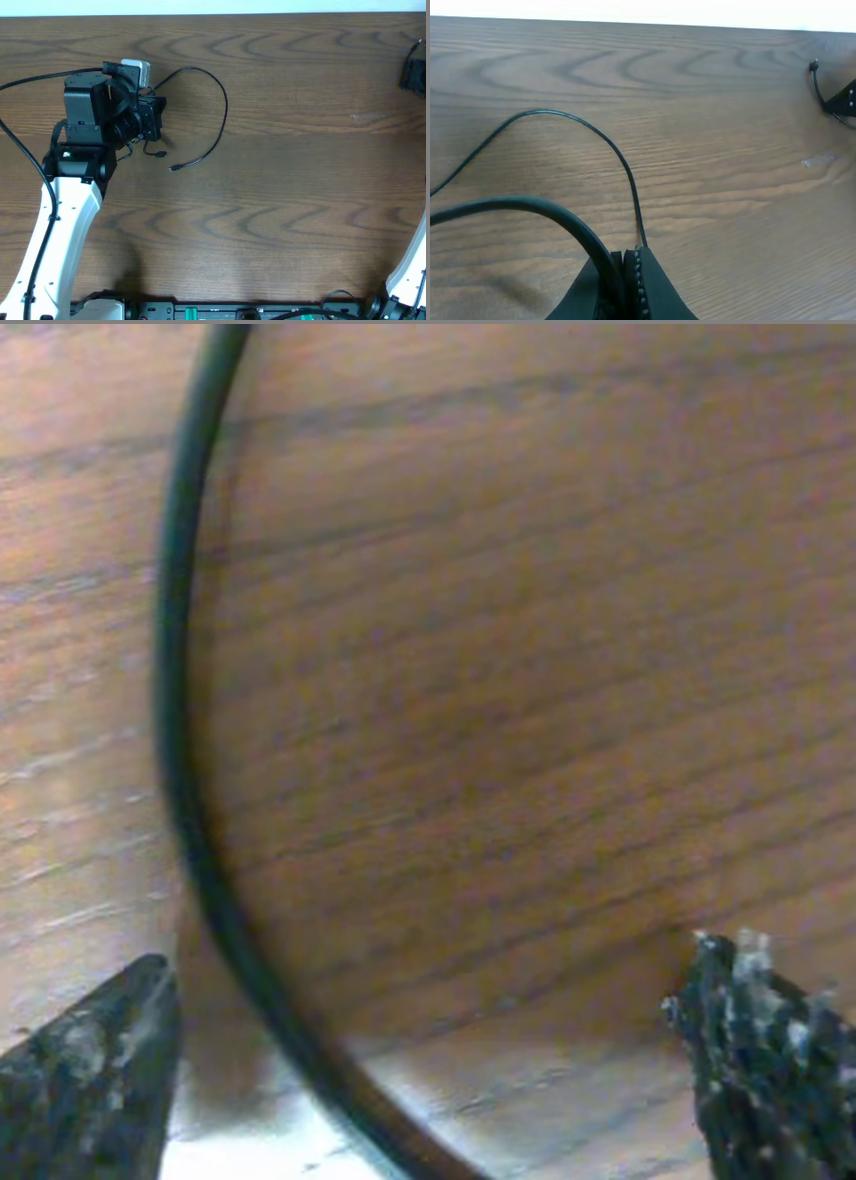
- Could you estimate how far the spot at (728, 232) is from the camera? In centimetres, please.
- Approximately 38.3 centimeters.
- Checking: how far is the spot at (588, 189) from the spot at (728, 232)? In centimetres, please.
- The distance is about 18.6 centimeters.
- In this picture, how far from the camera is the spot at (588, 189)? In centimetres, please.
- About 34.0 centimeters.
